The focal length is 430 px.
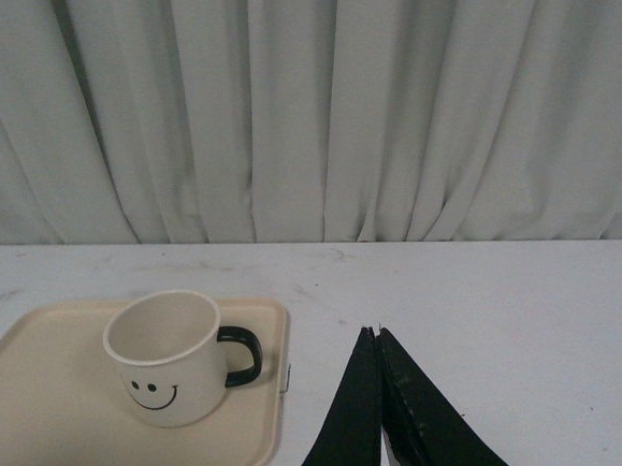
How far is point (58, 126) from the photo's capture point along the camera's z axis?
528mm

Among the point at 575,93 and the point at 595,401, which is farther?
the point at 575,93

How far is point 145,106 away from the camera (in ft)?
1.648

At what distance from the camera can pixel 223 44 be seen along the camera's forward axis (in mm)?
464

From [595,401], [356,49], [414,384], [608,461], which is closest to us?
[414,384]

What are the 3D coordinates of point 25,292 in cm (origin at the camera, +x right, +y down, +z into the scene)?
(-36.6, 7.7, 55.3)

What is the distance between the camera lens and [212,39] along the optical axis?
0.461 metres

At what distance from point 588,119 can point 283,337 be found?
444 mm

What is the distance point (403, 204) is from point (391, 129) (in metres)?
0.114

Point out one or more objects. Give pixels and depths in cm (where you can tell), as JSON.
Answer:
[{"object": "plate", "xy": [42, 427], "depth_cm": 37.5}, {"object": "mug", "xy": [165, 354]}]

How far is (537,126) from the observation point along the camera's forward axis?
0.522 m

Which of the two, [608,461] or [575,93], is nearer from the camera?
[608,461]

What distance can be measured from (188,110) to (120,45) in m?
0.093

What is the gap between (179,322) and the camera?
16.23 inches

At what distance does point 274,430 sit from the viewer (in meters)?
0.362

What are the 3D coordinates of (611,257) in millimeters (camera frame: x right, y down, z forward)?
(427, 34, 589)

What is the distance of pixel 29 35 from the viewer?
471 mm

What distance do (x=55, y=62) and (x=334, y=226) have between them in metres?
0.391
